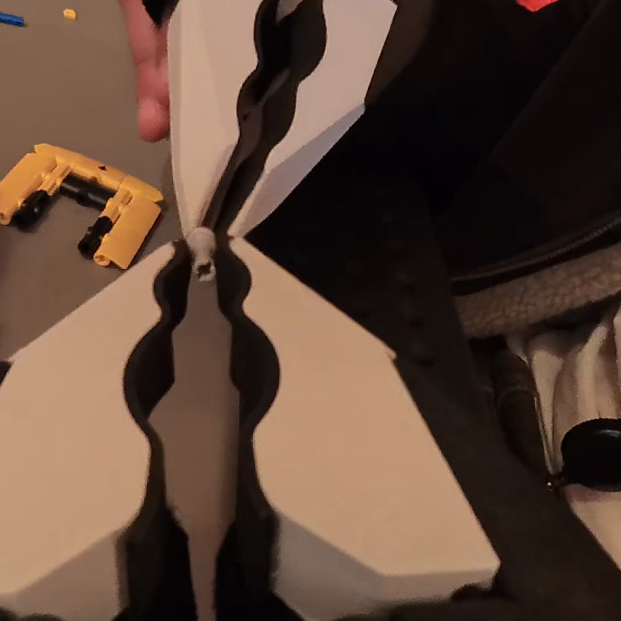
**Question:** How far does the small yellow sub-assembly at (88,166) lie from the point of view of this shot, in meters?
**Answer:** 0.287 m

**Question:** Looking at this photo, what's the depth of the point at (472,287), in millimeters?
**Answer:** 376 mm

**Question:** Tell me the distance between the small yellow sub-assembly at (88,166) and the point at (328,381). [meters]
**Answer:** 0.240 m

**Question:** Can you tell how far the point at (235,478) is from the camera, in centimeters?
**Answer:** 22.1 cm

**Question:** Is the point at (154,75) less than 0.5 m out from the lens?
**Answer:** Yes

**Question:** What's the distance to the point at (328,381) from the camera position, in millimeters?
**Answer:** 94 mm

